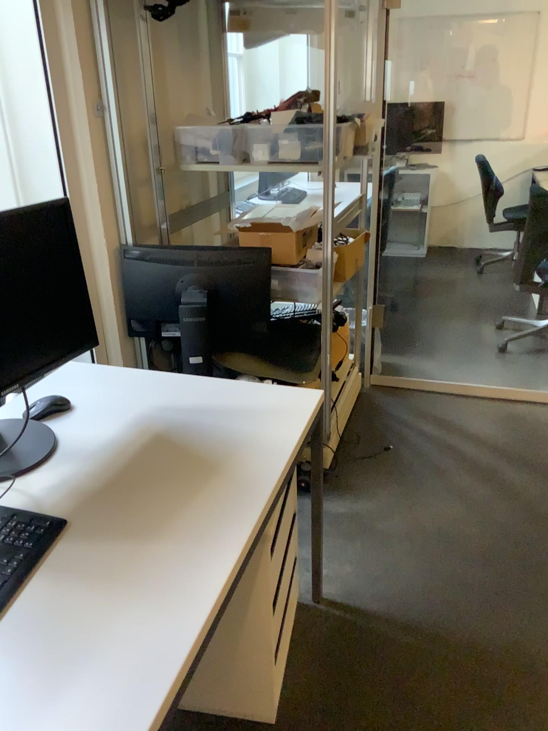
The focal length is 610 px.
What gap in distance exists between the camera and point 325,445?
1.82 metres

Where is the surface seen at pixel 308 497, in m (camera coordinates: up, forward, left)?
(-0.40, 1.73, -0.10)

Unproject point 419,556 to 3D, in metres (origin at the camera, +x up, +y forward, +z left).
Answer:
(-0.68, 2.06, -0.50)

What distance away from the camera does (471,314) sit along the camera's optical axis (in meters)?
4.16

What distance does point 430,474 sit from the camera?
8.18 feet

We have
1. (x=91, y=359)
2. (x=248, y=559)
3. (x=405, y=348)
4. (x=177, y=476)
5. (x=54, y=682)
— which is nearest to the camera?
(x=54, y=682)

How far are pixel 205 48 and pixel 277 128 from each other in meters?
0.83

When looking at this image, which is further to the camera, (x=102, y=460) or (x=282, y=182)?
(x=282, y=182)

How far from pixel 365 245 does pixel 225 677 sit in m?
2.04

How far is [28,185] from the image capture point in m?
2.16

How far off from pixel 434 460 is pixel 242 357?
3.07 feet

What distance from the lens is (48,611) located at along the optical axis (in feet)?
3.11

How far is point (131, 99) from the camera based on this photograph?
7.07 feet

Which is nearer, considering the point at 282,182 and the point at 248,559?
the point at 248,559

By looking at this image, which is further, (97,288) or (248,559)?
(97,288)

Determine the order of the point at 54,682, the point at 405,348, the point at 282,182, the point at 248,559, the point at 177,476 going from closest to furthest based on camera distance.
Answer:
the point at 54,682 < the point at 177,476 < the point at 248,559 < the point at 282,182 < the point at 405,348

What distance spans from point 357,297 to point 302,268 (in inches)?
29.5

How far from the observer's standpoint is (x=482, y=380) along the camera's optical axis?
3193 millimetres

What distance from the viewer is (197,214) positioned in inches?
111

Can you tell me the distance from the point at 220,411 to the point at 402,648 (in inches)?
34.4

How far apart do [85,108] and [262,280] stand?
2.75 feet

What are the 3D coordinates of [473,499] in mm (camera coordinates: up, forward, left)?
(-546, 2326, -772)

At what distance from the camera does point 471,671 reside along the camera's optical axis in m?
1.65
